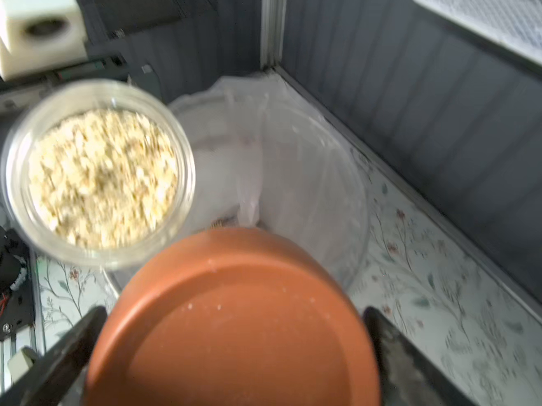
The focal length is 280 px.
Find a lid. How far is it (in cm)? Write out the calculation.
Position in the image: (234, 332)
Endpoints: (106, 322), (361, 322)
Span in the image = 361 − 106 = 255 px
Physical span ≈ 6.6 cm
Depth = focal length × physical span ÷ span in the image = 280 × 6.6 ÷ 255 = 7.2 cm
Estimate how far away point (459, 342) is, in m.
0.430
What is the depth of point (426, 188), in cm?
56.6
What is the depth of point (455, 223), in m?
0.540
